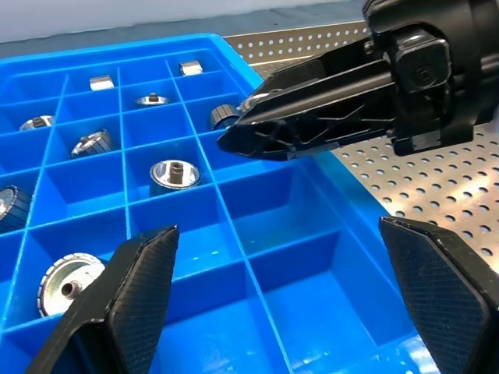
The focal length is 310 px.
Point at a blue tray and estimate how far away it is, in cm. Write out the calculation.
Position in the image: (284, 286)
Edges: (32, 204), (377, 204)
Apparent size = 377 - 32 = 345 px
Physical size ≈ 19.0 cm
Depth = focal length * physical size / apparent size = 310 * 19.0 / 345 = 17.1 cm
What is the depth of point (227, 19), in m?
0.587
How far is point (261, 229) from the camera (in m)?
0.209
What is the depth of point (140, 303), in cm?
7.1
